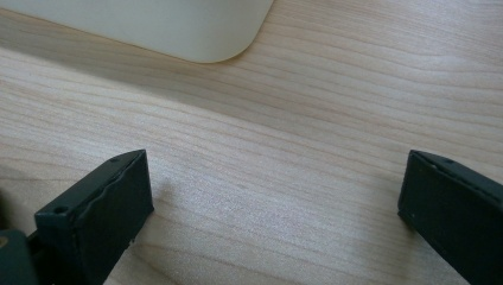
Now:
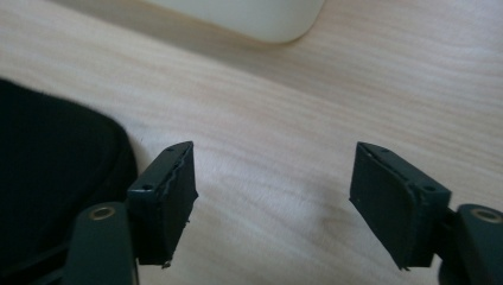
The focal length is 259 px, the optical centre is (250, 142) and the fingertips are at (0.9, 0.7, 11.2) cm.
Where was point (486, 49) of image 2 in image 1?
[458, 57]
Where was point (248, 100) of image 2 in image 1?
[175, 136]
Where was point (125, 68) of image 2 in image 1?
[20, 104]
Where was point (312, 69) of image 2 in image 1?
[256, 92]
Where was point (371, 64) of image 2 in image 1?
[328, 81]
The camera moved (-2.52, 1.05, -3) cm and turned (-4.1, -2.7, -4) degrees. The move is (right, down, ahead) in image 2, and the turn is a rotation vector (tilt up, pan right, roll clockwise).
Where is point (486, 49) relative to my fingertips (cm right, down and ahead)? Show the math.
Match in image 1: (458, 57)
Lens distortion: small
Corrected for the turn = (458, 57) rotated by (4.1, 2.7, 4) degrees = (491, 48)
Disparity in x = 491 − 486 = 5 px, too small to triangulate
Estimated depth ≈ 15.0 cm
Right of the camera = (x − centre x) × depth ÷ focal length = (486 − 250) × 15.0 ÷ 259 = 13.7 cm
Down from the camera = (y − centre y) × depth ÷ focal length = (49 − 142) × 15.0 ÷ 259 = -5.4 cm
Offset = (right, down, depth) − fingertips = (13.7, -5.4, 15.0) − (0.9, 0.7, 11.2) = (12.8, -6.1, 3.8) cm
Between the fingers? no
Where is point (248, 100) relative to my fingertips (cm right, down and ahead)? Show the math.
Match in image 1: (175, 136)
Lens distortion: small
Corrected for the turn = (175, 136) rotated by (4.1, 2.7, 4) degrees = (189, 113)
Disparity in x = 189 − 248 = -59 px
Pixels from centre = 189 − 250 = -61 px
Depth = (focal length × move right − pixels from centre × move ahead) ÷ disparity = (259 × (-2.52) − (-61) × (-3)) ÷ (-59) = (-652.68 − 183) ÷ (-59) = -835.68 ÷ (-59) = 14.2 cm
Right of the camera = (x − centre x) × depth ÷ focal length = (248 − 250) × 14.2 ÷ 259 = -0.1 cm
Down from the camera = (y − centre y) × depth ÷ focal length = (100 − 142) × 14.2 ÷ 259 = -2.3 cm
Offset = (right, down, depth) − fingertips = (-0.1, -2.3, 14.2) − (0.9, 0.7, 11.2) = (-1.0, -3.0, 3.0) cm
Between the fingers? no
